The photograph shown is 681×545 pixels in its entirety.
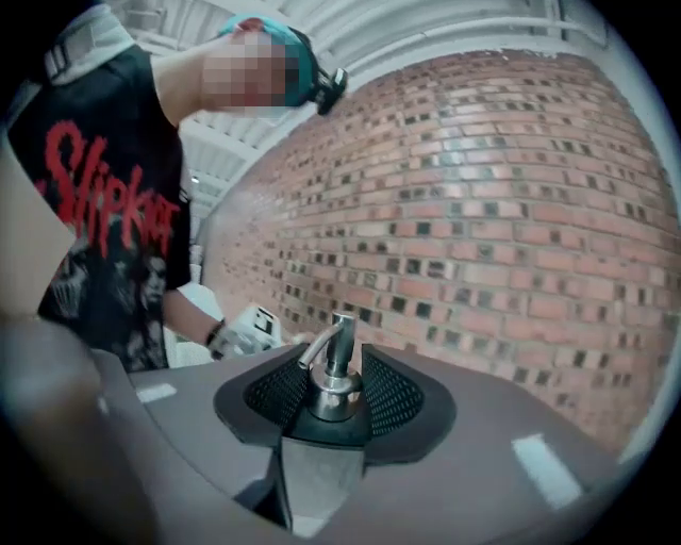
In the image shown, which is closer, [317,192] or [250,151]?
[317,192]

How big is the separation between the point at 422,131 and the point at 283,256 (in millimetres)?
905

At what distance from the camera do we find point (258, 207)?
1337 millimetres

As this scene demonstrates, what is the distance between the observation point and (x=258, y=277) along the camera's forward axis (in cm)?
113.5

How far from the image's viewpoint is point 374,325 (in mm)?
513

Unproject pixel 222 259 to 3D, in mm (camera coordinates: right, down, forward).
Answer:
(-1741, -101, 2081)

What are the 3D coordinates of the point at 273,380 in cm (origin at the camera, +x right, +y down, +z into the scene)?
(-3.2, 5.6, 6.6)

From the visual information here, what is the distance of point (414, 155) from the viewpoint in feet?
1.543

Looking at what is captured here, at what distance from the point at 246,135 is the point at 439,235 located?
289.2 centimetres

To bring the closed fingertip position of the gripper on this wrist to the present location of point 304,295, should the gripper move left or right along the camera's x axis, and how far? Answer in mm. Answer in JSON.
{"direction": "left", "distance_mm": 161}

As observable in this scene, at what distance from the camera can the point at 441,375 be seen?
5.7 centimetres

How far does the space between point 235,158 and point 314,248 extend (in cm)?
344.1

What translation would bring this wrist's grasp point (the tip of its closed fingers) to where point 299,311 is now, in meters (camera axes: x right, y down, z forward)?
(-0.194, 0.173, 0.662)

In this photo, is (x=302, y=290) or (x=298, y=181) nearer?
(x=302, y=290)

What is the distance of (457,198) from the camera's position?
14.96 inches

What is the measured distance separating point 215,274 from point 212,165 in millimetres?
2386

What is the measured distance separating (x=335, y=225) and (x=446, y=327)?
548 millimetres

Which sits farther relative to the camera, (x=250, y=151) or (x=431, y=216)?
(x=250, y=151)

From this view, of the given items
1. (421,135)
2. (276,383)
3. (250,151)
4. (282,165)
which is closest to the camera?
(276,383)

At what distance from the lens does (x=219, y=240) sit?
248.4 centimetres

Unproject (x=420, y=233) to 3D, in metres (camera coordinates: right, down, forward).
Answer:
(0.242, -0.097, 0.445)

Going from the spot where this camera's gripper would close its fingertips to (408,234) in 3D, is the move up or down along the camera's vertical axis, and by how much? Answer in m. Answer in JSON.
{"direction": "up", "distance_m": 0.150}

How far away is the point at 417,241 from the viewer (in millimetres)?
450

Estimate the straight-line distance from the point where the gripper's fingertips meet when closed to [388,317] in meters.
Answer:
0.425

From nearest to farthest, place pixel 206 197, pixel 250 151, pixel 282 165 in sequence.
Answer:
pixel 282 165 → pixel 250 151 → pixel 206 197

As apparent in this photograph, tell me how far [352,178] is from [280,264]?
0.626m

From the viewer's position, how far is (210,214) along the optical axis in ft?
12.118
